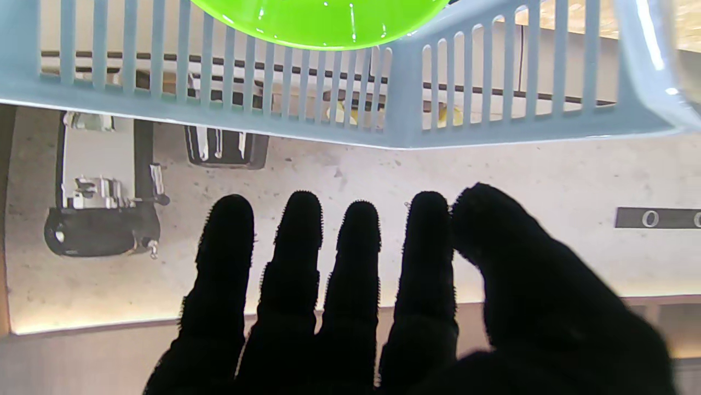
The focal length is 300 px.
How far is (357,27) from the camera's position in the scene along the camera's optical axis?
236 mm

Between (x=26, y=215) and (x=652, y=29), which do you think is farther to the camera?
(x=26, y=215)

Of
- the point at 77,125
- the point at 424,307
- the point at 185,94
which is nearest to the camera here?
the point at 424,307

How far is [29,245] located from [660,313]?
3.287 feet

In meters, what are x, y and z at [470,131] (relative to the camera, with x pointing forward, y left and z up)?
(0.309, -0.137, 0.068)

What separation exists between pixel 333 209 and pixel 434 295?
0.32 m

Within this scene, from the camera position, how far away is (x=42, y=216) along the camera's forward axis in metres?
0.33

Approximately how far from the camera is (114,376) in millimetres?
377

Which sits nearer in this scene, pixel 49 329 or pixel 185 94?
pixel 185 94

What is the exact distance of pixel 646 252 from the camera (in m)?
0.54

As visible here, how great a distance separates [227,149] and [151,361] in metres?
0.29

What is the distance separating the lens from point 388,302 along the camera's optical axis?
0.45 metres

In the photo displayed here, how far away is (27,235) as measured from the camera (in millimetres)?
332

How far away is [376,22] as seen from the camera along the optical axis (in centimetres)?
22.5

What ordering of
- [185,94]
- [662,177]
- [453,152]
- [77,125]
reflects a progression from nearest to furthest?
[185,94]
[77,125]
[453,152]
[662,177]

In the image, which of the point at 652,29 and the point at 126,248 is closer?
the point at 652,29

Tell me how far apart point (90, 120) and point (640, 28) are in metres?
0.45

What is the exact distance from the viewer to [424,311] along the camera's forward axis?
98mm

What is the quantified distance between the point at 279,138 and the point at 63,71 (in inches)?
8.32

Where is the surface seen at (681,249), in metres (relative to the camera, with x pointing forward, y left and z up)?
(0.555, -0.653, -0.100)

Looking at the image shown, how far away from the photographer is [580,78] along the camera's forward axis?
0.47 meters

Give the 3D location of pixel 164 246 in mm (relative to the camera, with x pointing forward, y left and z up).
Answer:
(369, 216, -62)
